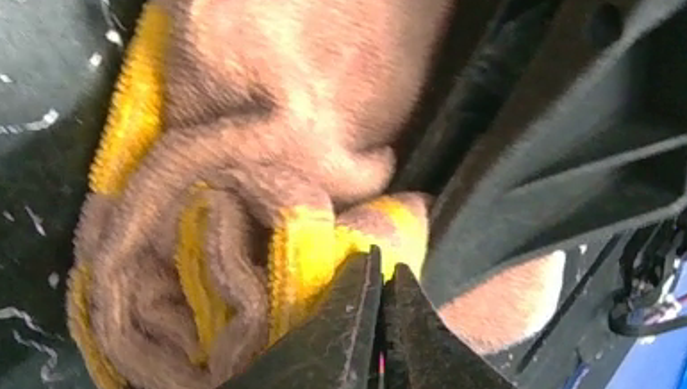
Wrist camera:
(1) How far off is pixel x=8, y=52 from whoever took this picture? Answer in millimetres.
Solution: 121
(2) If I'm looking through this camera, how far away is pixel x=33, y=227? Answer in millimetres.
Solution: 134
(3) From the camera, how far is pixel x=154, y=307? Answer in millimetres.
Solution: 138
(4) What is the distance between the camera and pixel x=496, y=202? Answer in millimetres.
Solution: 170
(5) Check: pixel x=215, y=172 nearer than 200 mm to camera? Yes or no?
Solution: Yes.
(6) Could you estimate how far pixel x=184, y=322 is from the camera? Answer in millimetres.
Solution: 138
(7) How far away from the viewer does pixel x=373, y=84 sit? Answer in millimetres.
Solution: 160
